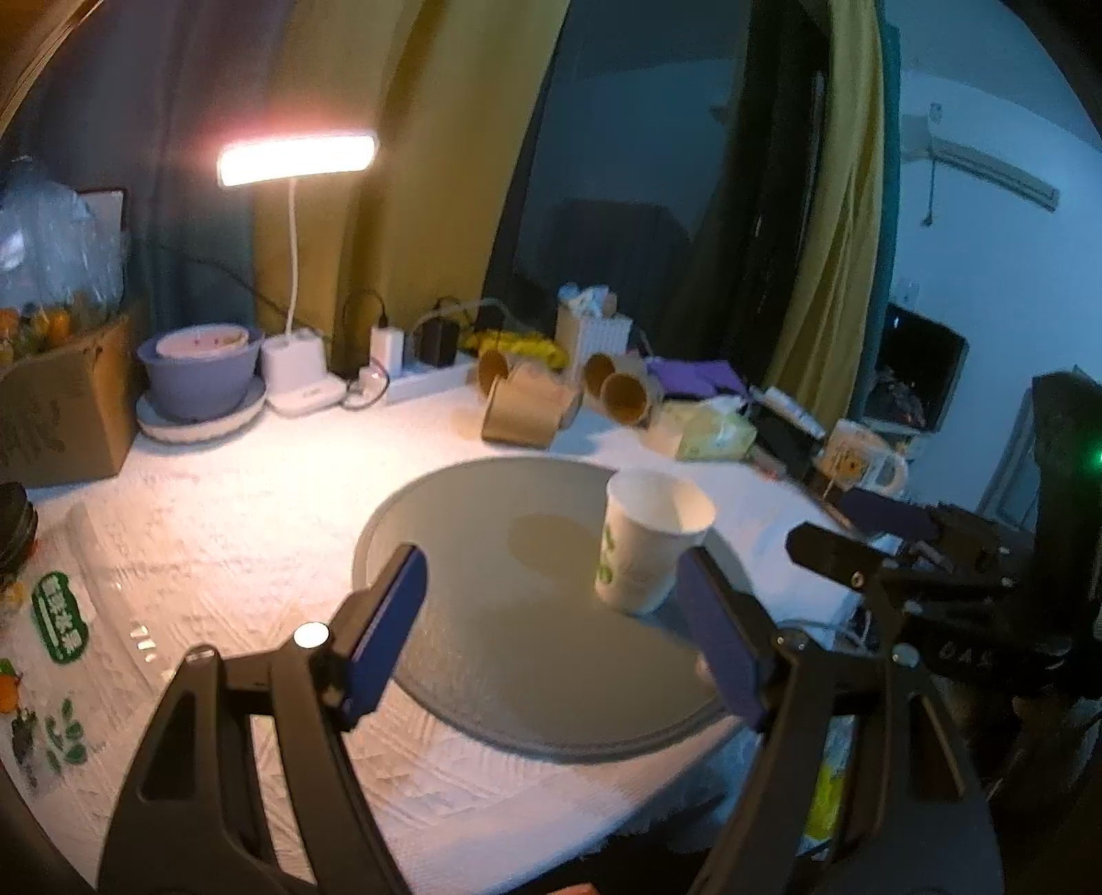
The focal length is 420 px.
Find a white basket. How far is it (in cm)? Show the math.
Position in the image: (583, 337)
Edge pixels: (555, 340), (625, 352)
Apparent size = sqrt((625 - 555)**2 + (352 - 340)**2) = 71 px
Actual size ~ 11.7 cm
Distance = focal length * actual size / apparent size = 420 * 11.7 / 71 = 69.2 cm
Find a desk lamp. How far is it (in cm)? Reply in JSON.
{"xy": [300, 383], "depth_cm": 46.3}
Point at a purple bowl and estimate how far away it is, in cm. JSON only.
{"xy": [193, 390], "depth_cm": 31.8}
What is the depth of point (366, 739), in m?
0.160
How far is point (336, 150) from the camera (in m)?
0.278
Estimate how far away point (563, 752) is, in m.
0.177
